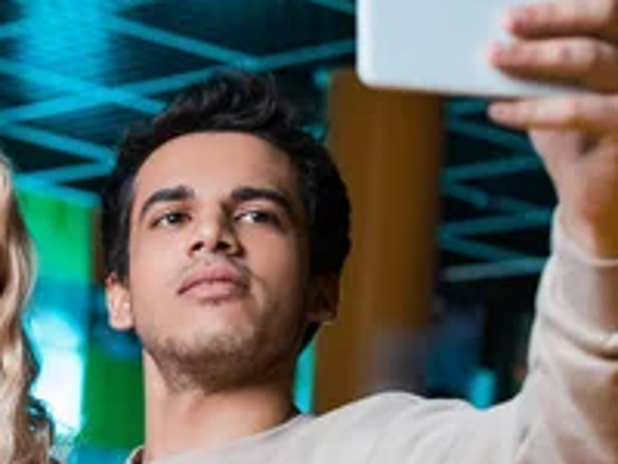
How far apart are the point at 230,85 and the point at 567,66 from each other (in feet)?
3.32

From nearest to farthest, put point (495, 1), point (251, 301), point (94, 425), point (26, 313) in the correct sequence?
point (495, 1) < point (251, 301) < point (26, 313) < point (94, 425)

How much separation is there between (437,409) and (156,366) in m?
0.40

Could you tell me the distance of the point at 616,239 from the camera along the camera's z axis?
1.60m

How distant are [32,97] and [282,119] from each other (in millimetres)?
4870

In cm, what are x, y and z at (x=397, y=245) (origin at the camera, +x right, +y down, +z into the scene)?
(21, 3, 629)

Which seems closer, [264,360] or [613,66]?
[613,66]

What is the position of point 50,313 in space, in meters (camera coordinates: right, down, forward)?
(-0.79, 0.25, 8.06)

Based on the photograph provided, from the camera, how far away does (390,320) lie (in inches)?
248

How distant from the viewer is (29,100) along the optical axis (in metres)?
7.27

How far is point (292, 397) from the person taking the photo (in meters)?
2.31

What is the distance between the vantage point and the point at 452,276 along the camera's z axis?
981cm

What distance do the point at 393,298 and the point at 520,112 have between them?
15.8ft

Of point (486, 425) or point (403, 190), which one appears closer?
point (486, 425)

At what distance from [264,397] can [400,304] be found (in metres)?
4.00

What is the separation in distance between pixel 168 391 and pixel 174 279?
0.40 ft

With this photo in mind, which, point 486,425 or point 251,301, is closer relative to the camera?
point 486,425

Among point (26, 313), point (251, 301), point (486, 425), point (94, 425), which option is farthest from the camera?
point (94, 425)

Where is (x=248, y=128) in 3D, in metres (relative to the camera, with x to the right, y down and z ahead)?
(-0.06, -0.10, 2.41)

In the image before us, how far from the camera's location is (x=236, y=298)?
2.23m

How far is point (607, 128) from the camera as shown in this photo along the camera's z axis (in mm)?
1508

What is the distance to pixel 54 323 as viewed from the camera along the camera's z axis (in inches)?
318

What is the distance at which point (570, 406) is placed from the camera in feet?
5.51
